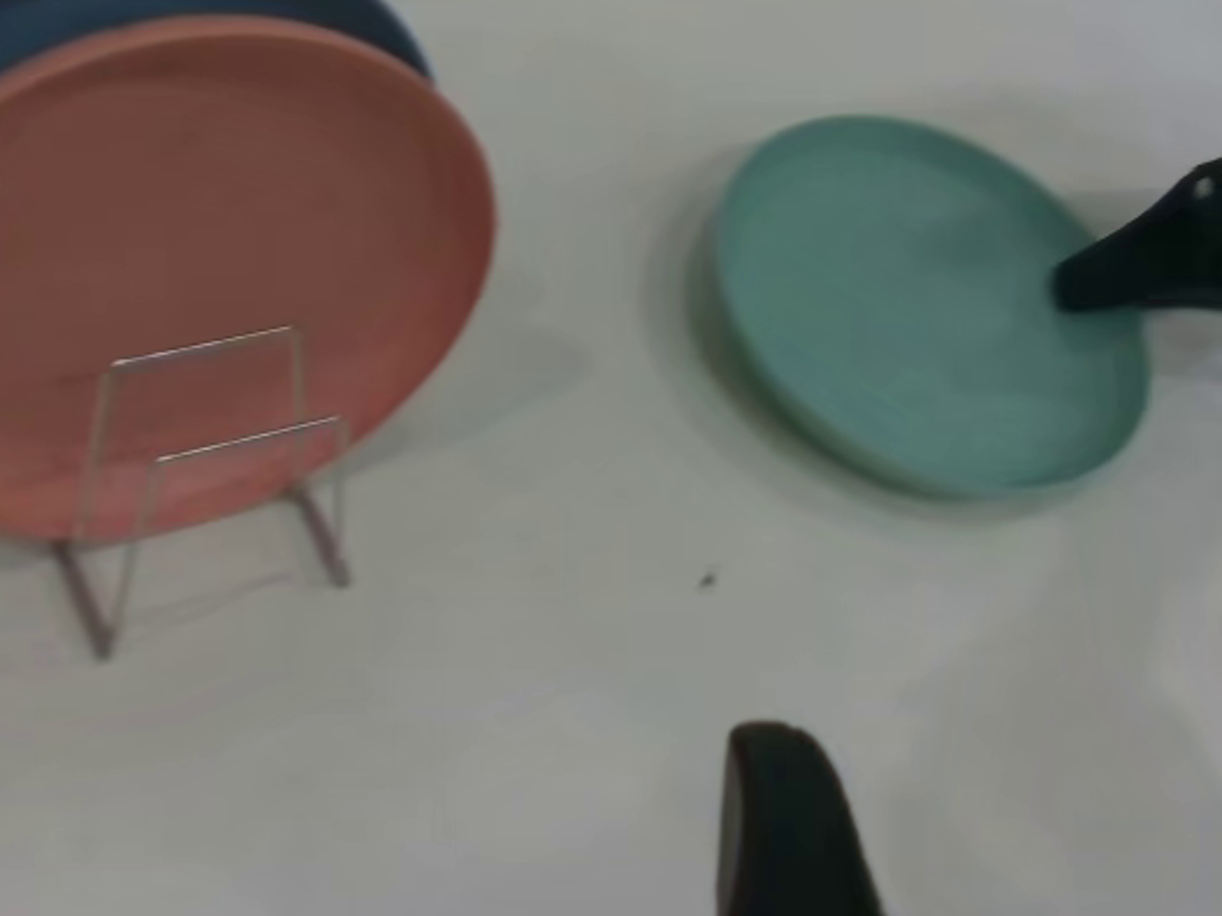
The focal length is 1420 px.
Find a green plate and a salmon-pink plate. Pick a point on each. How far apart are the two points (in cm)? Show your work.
Green plate: pixel (889, 253), depth ≈ 64.1 cm
Salmon-pink plate: pixel (168, 184), depth ≈ 39.2 cm
Difference in the image plane ≈ 26.8 cm
Depth difference = 64.1 − 39.2 = 24.9 cm
Distance = √(difference in the image plane² + depth difference²) = √(26.8² + 24.9²) = 36.6 cm
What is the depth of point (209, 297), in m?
0.436
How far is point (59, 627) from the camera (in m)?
0.464
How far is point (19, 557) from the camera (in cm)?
47.4
